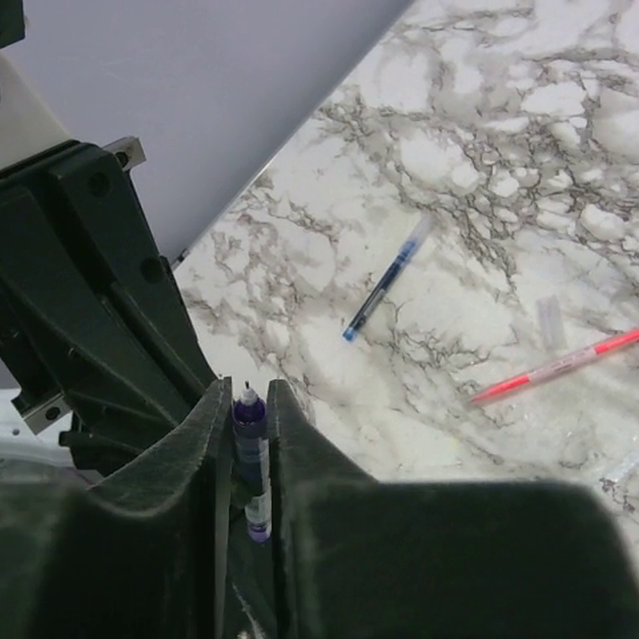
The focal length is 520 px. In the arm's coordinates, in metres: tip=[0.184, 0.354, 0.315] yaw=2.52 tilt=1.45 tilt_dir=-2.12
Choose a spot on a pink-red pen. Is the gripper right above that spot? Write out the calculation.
Pink-red pen: at (565, 364)
Spot straight below the gripper: (499, 539)
Offset right in the image ~ 0.074 m
Offset up in the image ~ 0.111 m
Image right, in the arm's axes = (cos(yaw), sin(yaw)) = (cos(2.52), sin(2.52)) = (-0.813, 0.582)
Image up, in the arm's axes = (-sin(yaw), cos(yaw)) = (-0.582, -0.813)
Move = offset right * image right + offset up * image up = 0.074 * (-0.813, 0.582) + 0.111 * (-0.582, -0.813) = (-0.125, -0.047) m
Target = tip + move = (0.184, 0.354) + (-0.125, -0.047) = (0.059, 0.307) m
Distance to move = sqrt((-0.125)**2 + (-0.047)**2) = 0.134 m
Lined up (within 0.02 m)? 0.134 >= 0.02, so no
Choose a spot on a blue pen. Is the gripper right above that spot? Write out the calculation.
Blue pen: at (385, 280)
Spot straight below the gripper: (499, 539)
Offset right in the image ~ -0.049 m
Offset up in the image ~ 0.235 m
Image right, in the arm's axes = (cos(yaw), sin(yaw)) = (cos(2.52), sin(2.52)) = (-0.813, 0.582)
Image up, in the arm's axes = (-sin(yaw), cos(yaw)) = (-0.582, -0.813)
Move = offset right * image right + offset up * image up = -0.049 * (-0.813, 0.582) + 0.235 * (-0.582, -0.813) = (-0.097, -0.220) m
Target = tip + move = (0.184, 0.354) + (-0.097, -0.220) = (0.087, 0.134) m
Distance to move = sqrt((-0.097)**2 + (-0.220)**2) = 0.240 m
Lined up (within 0.02 m)? 0.240 >= 0.02, so no
